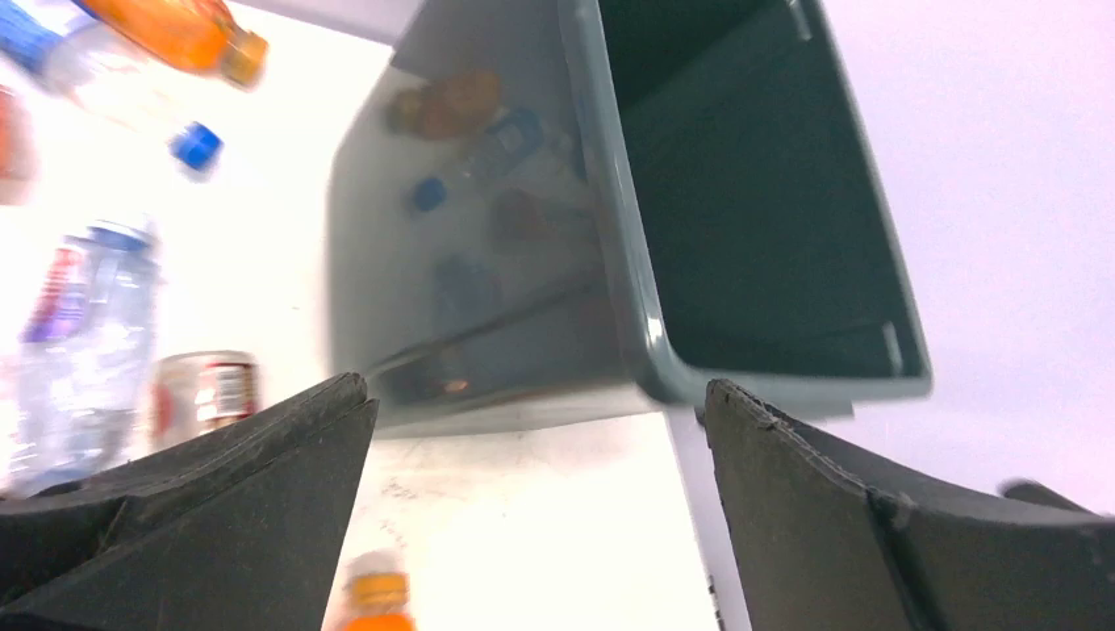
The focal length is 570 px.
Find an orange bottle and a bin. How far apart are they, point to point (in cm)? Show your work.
Orange bottle: pixel (183, 29), depth ≈ 40.5 cm
Bin: pixel (690, 262), depth ≈ 48.1 cm
Difference across the image ≈ 41.5 cm
Depth difference = 48.1 - 40.5 = 7.6 cm
Straight-line distance = sqrt(difference across the image^2 + depth difference^2) = sqrt(41.5^2 + 7.6^2) = 42.2 cm
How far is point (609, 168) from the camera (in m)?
0.188
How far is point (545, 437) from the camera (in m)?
0.572
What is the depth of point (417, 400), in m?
0.328
